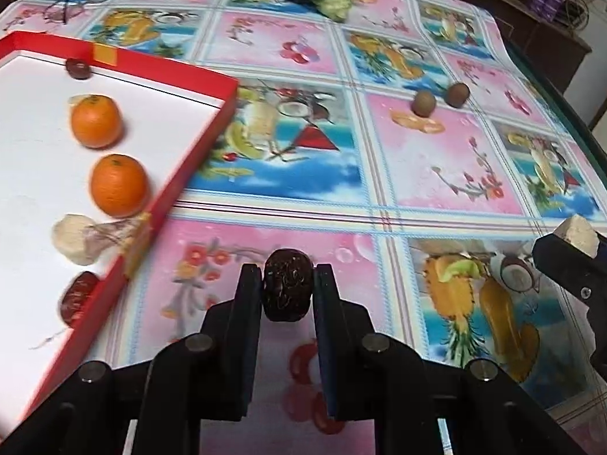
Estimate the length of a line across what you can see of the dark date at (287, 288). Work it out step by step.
True span: about 2.6 cm
Edge pixels: (287, 248), (287, 322)
Span in pixels = 322 - 248 = 74 px
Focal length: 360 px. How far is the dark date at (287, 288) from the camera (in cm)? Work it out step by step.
Depth = focal length * true span / span in pixels = 360 * 2.6 / 74 = 12.6 cm
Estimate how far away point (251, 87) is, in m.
0.282
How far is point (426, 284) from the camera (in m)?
0.187
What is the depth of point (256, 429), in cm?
12.3
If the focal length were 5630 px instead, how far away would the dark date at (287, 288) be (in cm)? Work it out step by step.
Depth = focal length * true span / span in pixels = 5630 * 2.6 / 74 = 197.8 cm
